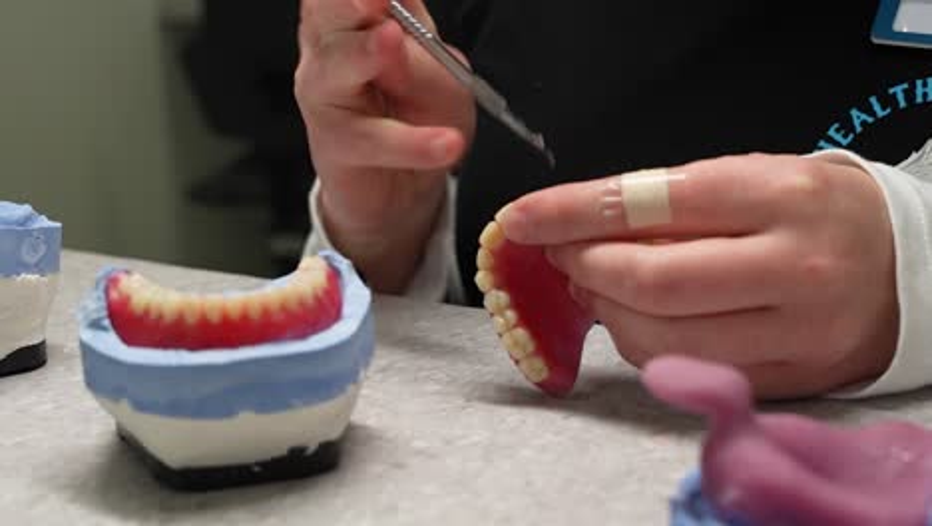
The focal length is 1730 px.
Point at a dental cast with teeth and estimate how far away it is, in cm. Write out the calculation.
Pixel: (230, 371)
Edge pixels: (84, 379), (367, 365)
Size in pixels = √((367 − 84)² + (379 − 365)²) = 283 px
Real size ≈ 7.3 cm
Depth = focal length × real size / size in pixels = 1730 × 7.3 / 283 = 44.6 cm
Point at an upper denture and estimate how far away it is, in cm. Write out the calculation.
Pixel: (224, 311)
Edge pixels: (110, 317), (341, 303)
Size in pixels = √((341 − 110)² + (317 − 303)²) = 231 px
Real size ≈ 6.0 cm
Depth = focal length × real size / size in pixels = 1730 × 6.0 / 231 = 44.9 cm
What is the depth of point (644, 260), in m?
0.490
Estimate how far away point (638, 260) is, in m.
0.491
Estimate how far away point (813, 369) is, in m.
0.514
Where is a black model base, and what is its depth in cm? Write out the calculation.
Pixel: (241, 471)
Edge pixels: (150, 471), (337, 463)
Size in pixels = √((337 − 150)² + (471 − 463)²) = 187 px
Real size ≈ 5.0 cm
Depth = focal length × real size / size in pixels = 1730 × 5.0 / 187 = 46.3 cm
